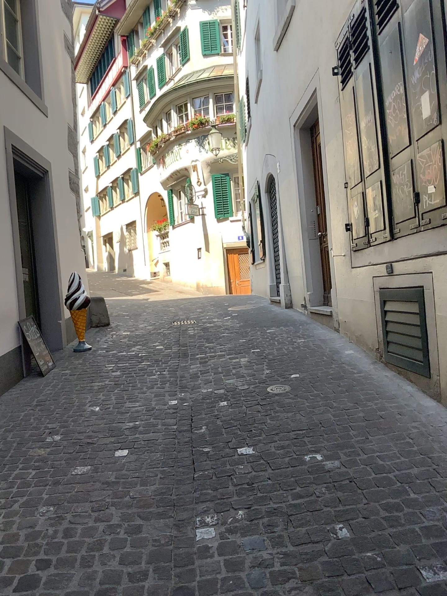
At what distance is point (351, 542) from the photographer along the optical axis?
6.63ft

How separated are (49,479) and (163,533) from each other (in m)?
0.89

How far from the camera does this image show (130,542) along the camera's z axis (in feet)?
7.09

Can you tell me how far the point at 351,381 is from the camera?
13.0 feet

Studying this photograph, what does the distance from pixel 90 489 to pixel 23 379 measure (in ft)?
7.76

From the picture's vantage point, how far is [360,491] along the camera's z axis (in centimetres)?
237

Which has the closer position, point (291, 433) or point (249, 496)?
point (249, 496)

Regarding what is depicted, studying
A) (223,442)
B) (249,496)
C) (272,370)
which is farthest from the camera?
(272,370)

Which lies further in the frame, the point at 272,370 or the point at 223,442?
the point at 272,370

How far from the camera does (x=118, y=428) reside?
3441mm

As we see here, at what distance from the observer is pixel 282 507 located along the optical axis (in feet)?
7.62

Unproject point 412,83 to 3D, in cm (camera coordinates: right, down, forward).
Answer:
(122, -138, 323)

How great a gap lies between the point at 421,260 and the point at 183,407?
2.00 metres

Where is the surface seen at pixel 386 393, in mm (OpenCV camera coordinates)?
(1172, 703, 3598)

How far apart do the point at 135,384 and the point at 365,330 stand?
2.20m

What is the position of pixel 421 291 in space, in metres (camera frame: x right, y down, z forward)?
(1.34, -0.04, 3.39)

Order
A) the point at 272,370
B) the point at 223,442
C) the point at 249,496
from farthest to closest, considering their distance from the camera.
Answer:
1. the point at 272,370
2. the point at 223,442
3. the point at 249,496

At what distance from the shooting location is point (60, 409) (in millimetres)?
3861

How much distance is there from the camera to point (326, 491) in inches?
94.9

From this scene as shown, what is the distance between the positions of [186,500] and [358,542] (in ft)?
2.83

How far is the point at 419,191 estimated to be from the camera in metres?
3.31

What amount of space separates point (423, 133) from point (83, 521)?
2.98 m
